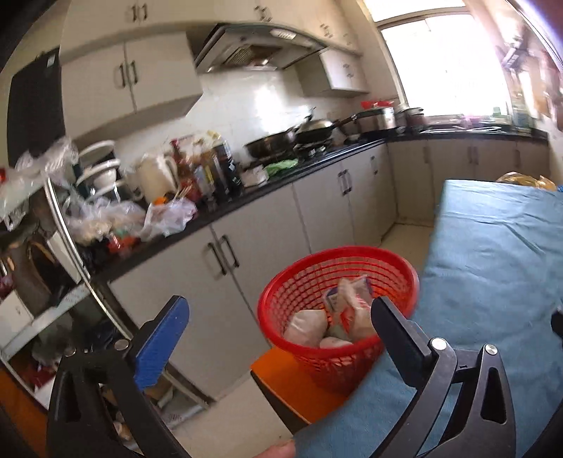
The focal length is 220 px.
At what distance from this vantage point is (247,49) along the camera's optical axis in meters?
0.904

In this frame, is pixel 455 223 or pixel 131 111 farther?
pixel 131 111

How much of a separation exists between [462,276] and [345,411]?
8.18 inches

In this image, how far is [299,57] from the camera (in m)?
1.170

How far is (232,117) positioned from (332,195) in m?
0.810

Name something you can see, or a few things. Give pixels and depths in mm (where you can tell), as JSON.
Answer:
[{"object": "blue-clothed table", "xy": [493, 267]}, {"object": "white wad", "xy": [304, 327], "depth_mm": 273}, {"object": "metal shelf rack", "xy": [70, 298]}, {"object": "orange stool", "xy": [299, 380], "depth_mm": 320}, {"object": "red-and-white packet", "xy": [355, 306], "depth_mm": 240}, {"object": "red mesh basket", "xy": [397, 271]}]

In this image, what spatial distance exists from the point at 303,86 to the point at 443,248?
1823 mm

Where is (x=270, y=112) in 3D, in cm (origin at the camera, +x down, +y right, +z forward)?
(-89.2, -6.8, 140.6)

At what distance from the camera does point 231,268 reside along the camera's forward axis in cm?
75.5

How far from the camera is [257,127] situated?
4.445 ft

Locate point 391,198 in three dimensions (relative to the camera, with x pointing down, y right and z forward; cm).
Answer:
(-29.4, 91.0, 159.0)

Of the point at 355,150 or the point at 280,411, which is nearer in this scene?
the point at 280,411

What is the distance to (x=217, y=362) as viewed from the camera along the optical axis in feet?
2.466

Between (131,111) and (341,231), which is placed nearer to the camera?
(131,111)

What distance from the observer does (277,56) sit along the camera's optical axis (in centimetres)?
112.9

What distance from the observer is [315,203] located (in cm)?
99.4

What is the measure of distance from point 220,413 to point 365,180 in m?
1.534

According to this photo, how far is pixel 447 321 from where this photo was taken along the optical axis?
15.4cm
